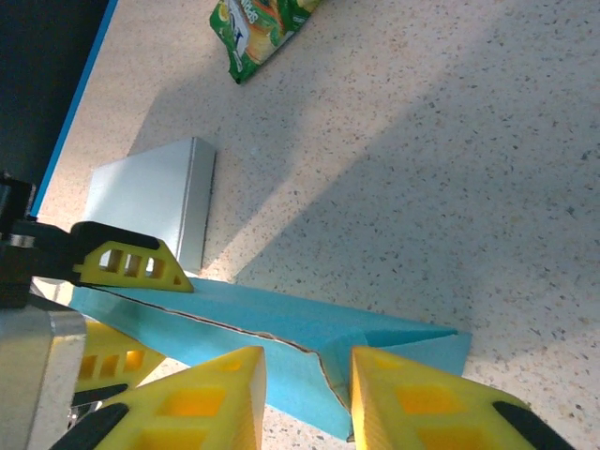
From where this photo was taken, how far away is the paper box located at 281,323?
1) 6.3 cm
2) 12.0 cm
2) 12.0 cm
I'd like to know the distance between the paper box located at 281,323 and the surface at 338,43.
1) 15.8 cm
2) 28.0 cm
2) 28.0 cm
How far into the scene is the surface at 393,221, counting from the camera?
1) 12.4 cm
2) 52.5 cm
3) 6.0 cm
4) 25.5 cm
4) 25.5 cm
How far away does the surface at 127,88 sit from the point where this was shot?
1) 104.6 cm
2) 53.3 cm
2) 53.3 cm
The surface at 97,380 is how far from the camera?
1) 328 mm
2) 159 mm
2) 159 mm
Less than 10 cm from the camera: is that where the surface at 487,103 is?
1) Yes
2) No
2) No
